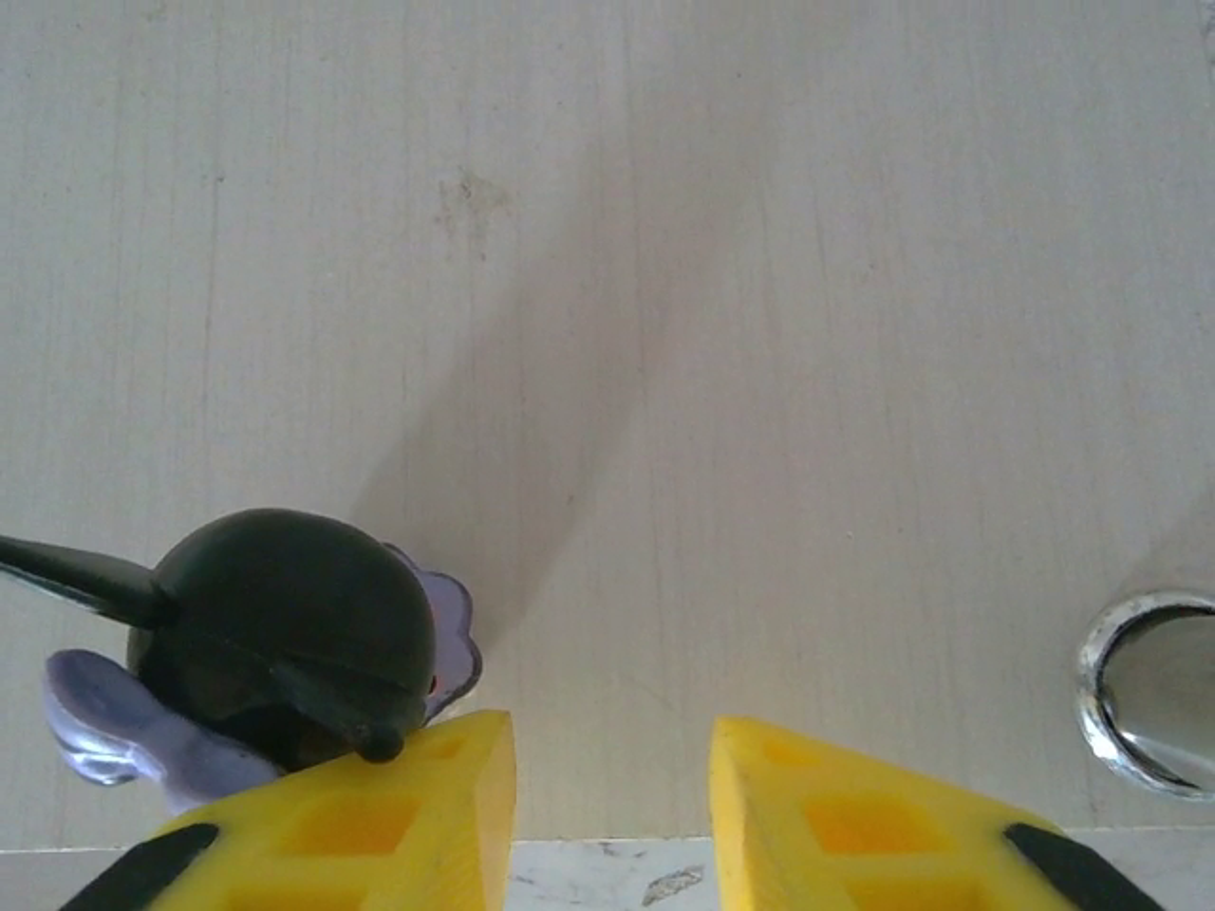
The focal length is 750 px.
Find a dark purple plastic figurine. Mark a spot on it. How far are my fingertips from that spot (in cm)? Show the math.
Where the fingertips would meet: at (611, 750), depth: about 9.3 cm
Dark purple plastic figurine: at (293, 644), depth: about 7.9 cm
Ahead = object depth - fingertip depth = 7.9 - 9.3 = -1.4 cm
Right of the fingertips: about -3.4 cm
Down from the fingertips: about -1.7 cm
Total distance = sqrt(ahead^2 + right^2 + down^2) = sqrt((-1.4)^2 + (-3.4)^2 + (-1.7)^2) = 4.1 cm
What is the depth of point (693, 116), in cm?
13.4
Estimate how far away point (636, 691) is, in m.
0.120
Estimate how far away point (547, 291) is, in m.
0.131
